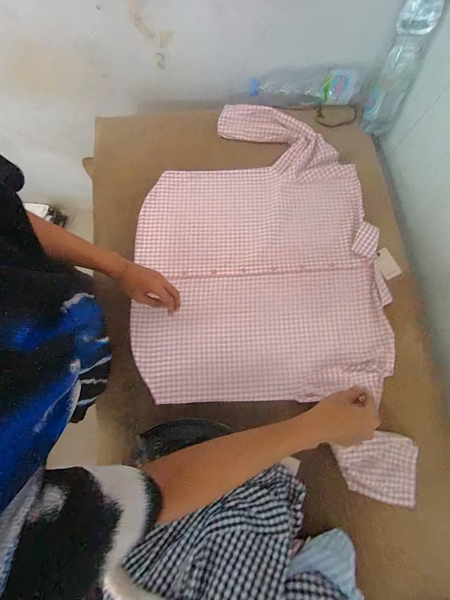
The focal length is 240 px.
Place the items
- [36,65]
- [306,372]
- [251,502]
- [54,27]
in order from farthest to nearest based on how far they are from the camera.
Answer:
[36,65] → [54,27] → [306,372] → [251,502]

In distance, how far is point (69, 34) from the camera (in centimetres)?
65.9

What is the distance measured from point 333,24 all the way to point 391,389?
3.111 feet

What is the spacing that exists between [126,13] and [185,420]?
100.3 centimetres

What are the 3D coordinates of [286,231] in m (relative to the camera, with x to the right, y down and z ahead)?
(0.167, -0.186, 0.662)

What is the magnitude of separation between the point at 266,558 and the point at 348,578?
0.15 metres

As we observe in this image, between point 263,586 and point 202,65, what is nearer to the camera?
point 263,586

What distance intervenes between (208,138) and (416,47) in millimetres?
579

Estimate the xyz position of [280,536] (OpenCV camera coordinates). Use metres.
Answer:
(0.098, 0.421, 0.434)

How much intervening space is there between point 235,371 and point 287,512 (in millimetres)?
275

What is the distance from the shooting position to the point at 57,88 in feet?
2.62

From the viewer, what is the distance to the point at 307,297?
0.62 m

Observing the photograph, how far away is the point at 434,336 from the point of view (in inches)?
23.30

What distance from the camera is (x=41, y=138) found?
97.8 cm

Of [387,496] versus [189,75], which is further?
[189,75]

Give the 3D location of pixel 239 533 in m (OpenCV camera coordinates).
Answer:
(0.026, 0.423, 0.442)

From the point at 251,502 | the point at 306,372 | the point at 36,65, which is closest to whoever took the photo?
the point at 251,502

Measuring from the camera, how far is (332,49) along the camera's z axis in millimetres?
700

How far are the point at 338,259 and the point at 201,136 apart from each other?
1.757ft

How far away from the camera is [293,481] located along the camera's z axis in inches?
19.50

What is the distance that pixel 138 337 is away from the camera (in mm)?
594

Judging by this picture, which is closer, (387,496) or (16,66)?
(387,496)

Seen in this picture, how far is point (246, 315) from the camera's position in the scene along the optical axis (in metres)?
0.61
